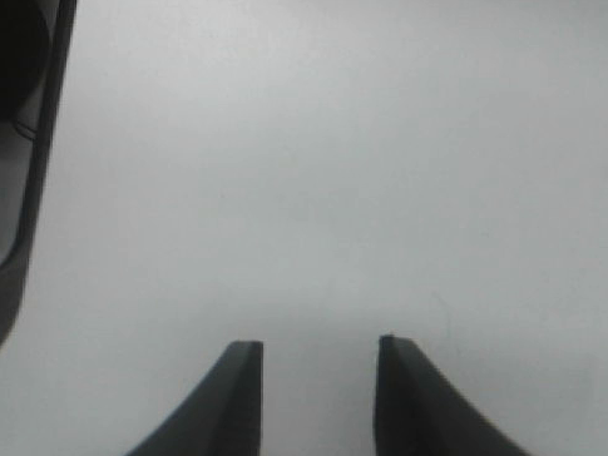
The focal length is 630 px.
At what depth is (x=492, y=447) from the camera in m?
0.080

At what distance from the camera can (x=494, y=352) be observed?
248 mm

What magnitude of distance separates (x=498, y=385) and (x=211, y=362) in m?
0.114

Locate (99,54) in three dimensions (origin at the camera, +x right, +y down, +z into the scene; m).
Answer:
(-0.077, -0.065, 0.239)

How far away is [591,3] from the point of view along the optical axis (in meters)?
0.240

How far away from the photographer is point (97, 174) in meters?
0.241

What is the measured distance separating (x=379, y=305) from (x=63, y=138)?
0.448ft

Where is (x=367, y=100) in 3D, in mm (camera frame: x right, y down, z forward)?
(25, -49, 240)

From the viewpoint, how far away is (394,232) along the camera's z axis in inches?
9.60

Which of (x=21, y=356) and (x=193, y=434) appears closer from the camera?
(x=193, y=434)

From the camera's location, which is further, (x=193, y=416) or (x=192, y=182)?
(x=192, y=182)

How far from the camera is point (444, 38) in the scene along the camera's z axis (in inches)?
9.44

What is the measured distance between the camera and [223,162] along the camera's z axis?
0.241 m

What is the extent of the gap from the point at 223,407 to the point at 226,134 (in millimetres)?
163

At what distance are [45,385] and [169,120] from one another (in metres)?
0.112

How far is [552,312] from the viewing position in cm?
24.8

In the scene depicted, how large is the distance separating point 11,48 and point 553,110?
210 millimetres

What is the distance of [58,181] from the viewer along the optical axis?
0.241m

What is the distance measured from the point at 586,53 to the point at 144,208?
0.591 ft

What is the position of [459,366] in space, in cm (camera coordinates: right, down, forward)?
(6.2, 5.5, 24.8)
